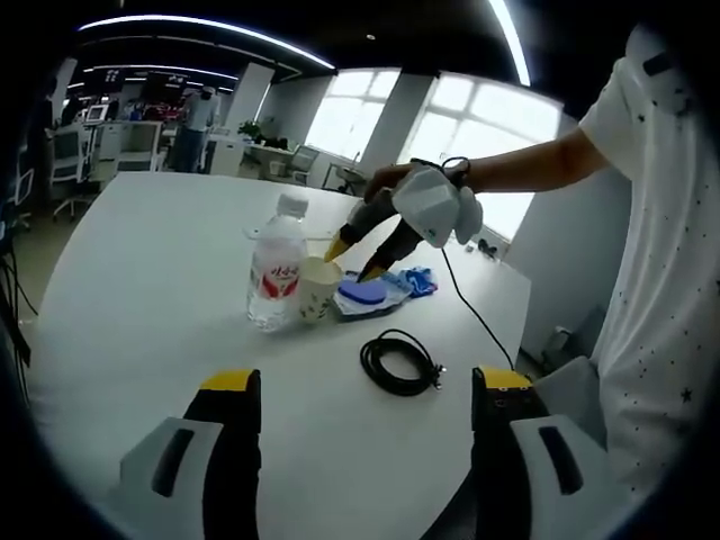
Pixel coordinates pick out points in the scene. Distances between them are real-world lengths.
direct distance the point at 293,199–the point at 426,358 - 293 millimetres
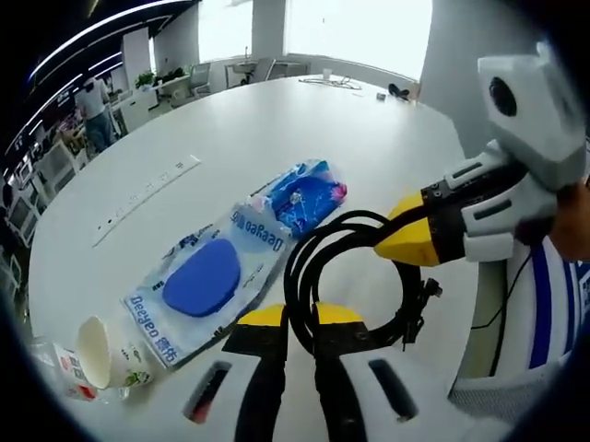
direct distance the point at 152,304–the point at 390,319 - 276 millimetres
